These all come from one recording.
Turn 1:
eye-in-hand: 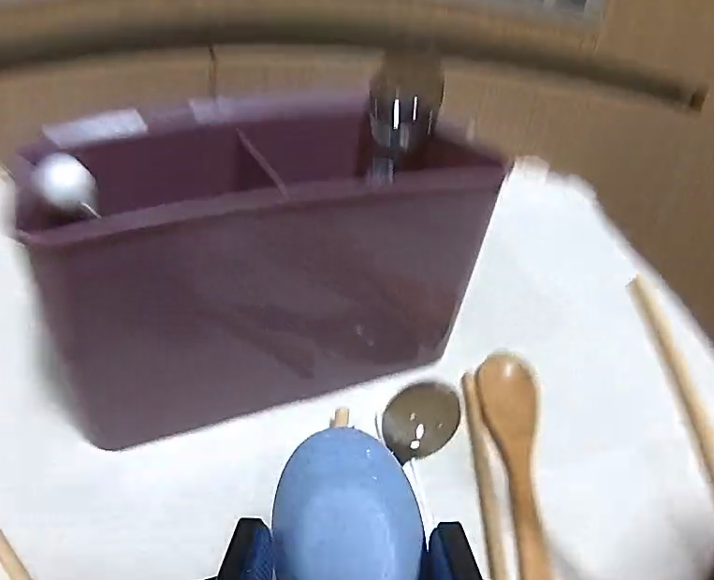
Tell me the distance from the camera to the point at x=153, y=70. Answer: 36.0 centimeters.
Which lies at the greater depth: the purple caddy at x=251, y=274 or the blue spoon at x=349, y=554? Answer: The purple caddy.
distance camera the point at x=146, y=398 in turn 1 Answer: 21.1 centimeters.
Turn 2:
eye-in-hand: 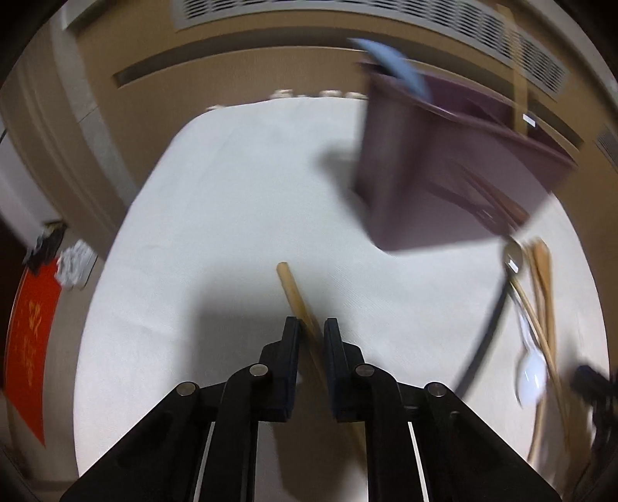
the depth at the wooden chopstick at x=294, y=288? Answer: 14.0 centimeters.
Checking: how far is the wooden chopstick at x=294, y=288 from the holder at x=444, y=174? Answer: 10.3 centimeters.
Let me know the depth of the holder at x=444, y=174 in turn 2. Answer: 9.1 centimeters.
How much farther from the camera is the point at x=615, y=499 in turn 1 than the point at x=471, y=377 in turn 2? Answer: 11.9 centimeters.
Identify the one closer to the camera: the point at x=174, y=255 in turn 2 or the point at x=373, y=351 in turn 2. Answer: The point at x=373, y=351 in turn 2.
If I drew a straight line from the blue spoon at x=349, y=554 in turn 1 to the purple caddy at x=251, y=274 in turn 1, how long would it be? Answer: 11.9 centimeters.
